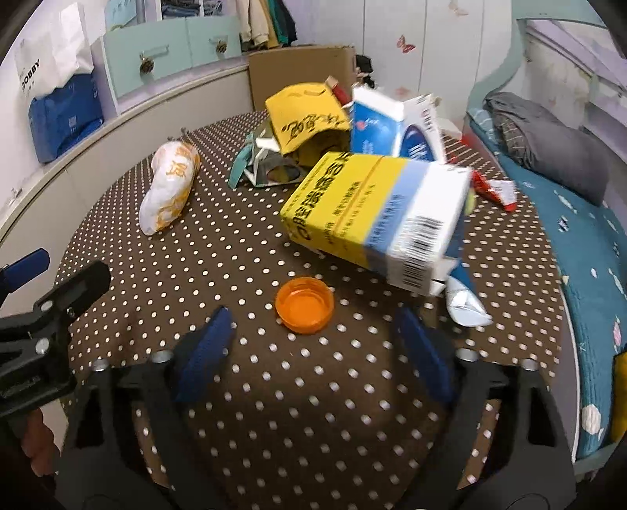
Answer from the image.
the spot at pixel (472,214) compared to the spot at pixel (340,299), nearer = spot at pixel (340,299)
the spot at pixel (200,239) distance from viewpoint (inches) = 6.9
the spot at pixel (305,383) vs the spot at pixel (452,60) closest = spot at pixel (305,383)
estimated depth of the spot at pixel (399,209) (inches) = 4.0
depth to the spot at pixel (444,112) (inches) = 52.5
